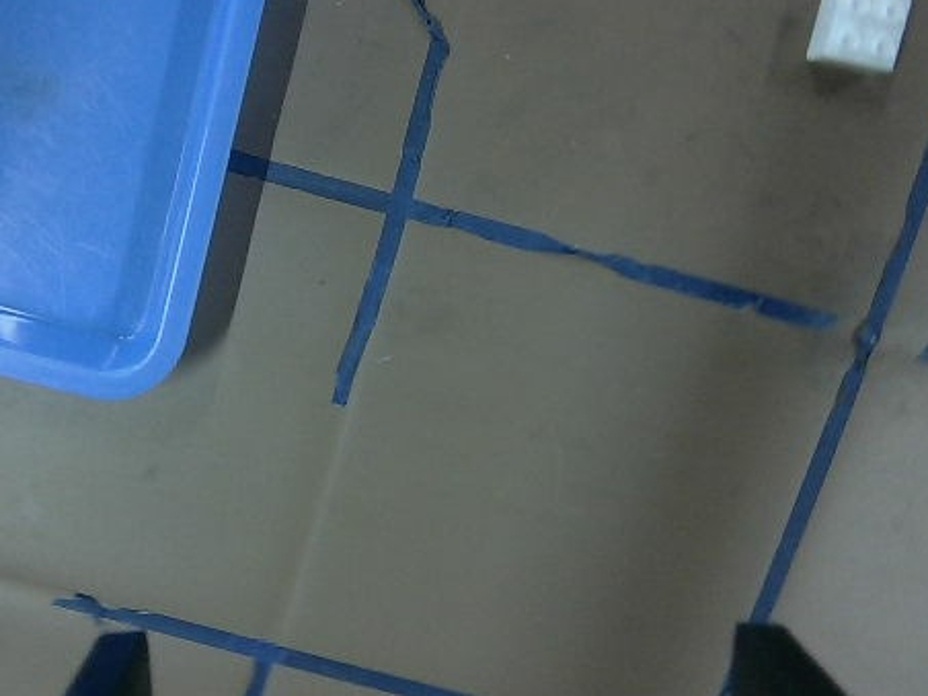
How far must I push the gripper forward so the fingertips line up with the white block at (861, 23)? 277 mm
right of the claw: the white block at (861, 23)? Yes
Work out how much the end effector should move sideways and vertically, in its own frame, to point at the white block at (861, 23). Right: 205 mm, up: 152 mm
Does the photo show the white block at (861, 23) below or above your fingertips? Above
